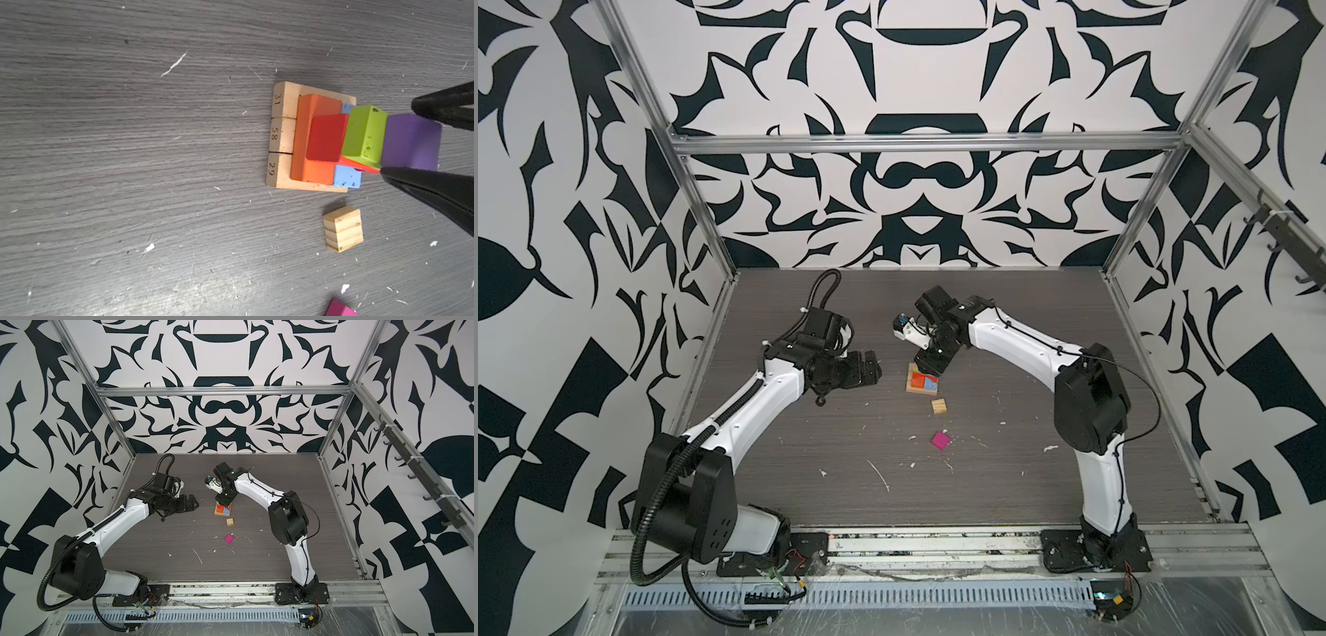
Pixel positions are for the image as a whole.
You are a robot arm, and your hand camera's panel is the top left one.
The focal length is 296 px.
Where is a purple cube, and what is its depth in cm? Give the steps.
Pixel: (411, 141)
Edges: (384, 139), (440, 144)
Size in the image = √((440 − 384)² + (144 − 139)²) = 56 px
Actual size ≈ 3.3 cm
Depth = focal length × actual size ÷ size in the image = 296 × 3.3 ÷ 56 = 17.4 cm
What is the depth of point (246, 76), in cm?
22.2
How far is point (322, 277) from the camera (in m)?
0.266
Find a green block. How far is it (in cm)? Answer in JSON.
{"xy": [364, 134], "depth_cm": 17.3}
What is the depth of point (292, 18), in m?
0.236
